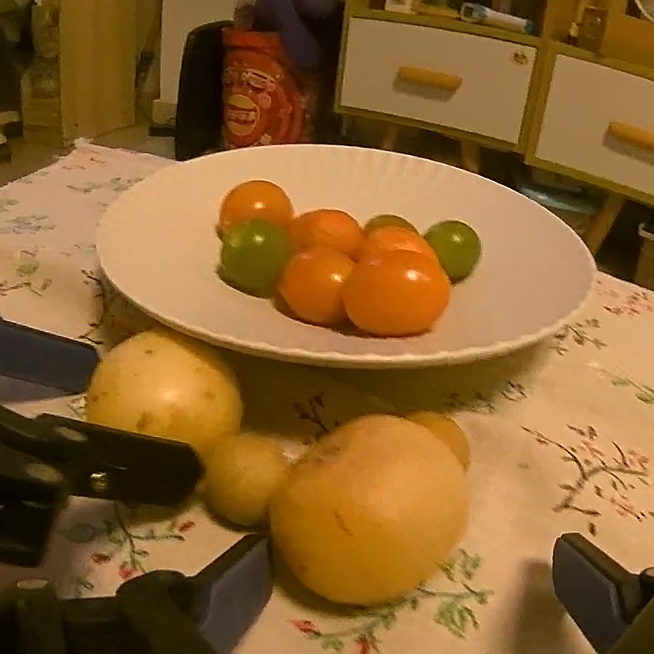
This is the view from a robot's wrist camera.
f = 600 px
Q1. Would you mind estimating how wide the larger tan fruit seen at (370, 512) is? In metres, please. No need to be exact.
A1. 0.05

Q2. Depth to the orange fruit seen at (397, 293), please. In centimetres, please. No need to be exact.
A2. 21

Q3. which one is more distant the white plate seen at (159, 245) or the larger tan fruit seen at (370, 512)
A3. white plate

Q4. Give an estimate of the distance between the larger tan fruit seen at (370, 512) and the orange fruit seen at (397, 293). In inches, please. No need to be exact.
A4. 4

